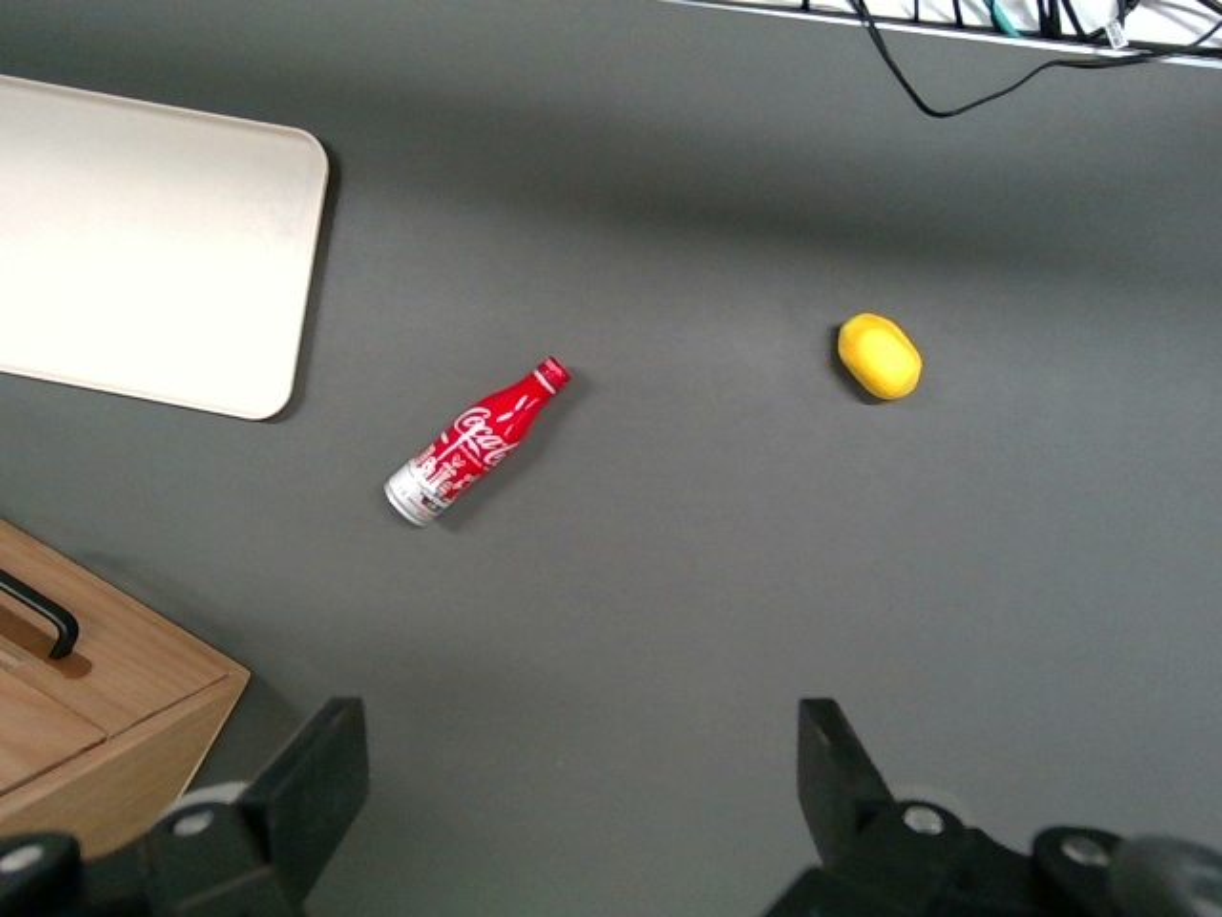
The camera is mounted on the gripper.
After exchanging the two side halves of this picture, would the left half contain the part of the beige tray located at (151, 249)?
Answer:
No
If the cabinet located at (113, 719) were shoved to the left across the picture, would it head toward the edge or the middle?
Answer:
The edge
